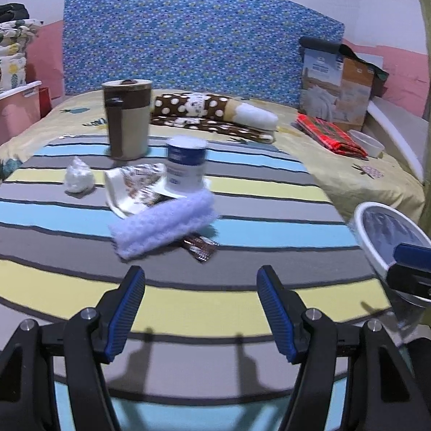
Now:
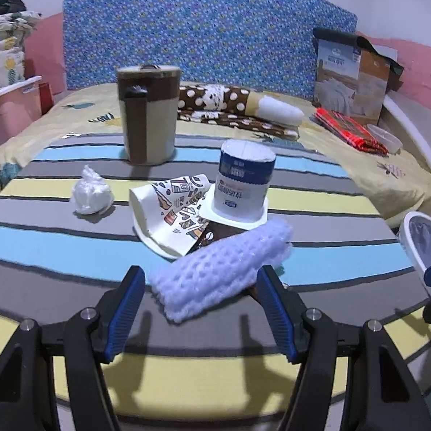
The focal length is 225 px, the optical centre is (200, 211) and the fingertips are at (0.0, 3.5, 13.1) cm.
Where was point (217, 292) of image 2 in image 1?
[154, 238]
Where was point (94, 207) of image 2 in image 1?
[79, 186]
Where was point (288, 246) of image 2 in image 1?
[213, 211]
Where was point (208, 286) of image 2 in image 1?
[146, 231]
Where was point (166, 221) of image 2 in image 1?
[130, 196]
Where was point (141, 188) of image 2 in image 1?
[112, 171]
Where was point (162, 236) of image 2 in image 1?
[126, 206]
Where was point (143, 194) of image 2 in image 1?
[113, 175]
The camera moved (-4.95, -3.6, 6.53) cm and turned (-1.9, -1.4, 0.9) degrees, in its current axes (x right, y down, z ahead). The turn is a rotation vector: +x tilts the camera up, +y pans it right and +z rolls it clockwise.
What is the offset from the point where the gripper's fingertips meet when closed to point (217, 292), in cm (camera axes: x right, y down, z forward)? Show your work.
In image 1: (154, 238)
Lens distortion: small
Corrected for the turn = (154, 238) rotated by (1.9, 1.4, -0.9) degrees = (160, 231)
Disparity in y = 231 - 292 = -61 px
Pixels from centre = 231 - 211 = 20 px
Depth = (focal length * move down - pixels from centre * move ahead) / disparity = (225 * (-3.6) - 20 * 6.53) / (-61) = (-810 - 130.6) / (-61) = -940.6 / (-61) = 15.4 cm
Right of the camera: about 1.2 cm
Down from the camera: about 5.8 cm
Offset = (right, down, depth) - fingertips = (1.2, 5.8, 15.4) - (0.0, 3.5, 13.1) = (1.2, 2.3, 2.3) cm
Is that point where the fingertips would close? no
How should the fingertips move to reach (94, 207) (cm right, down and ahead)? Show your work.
In image 1: (79, 186)
Lens distortion: too large to triangulate
Depth: about 20.7 cm
Right of the camera: about -10.6 cm
Down from the camera: about -0.4 cm
Offset = (right, down, depth) - fingertips = (-10.6, -0.4, 20.7) - (0.0, 3.5, 13.1) = (-10.6, -3.9, 7.6) cm
Is that point where the fingertips would close? no
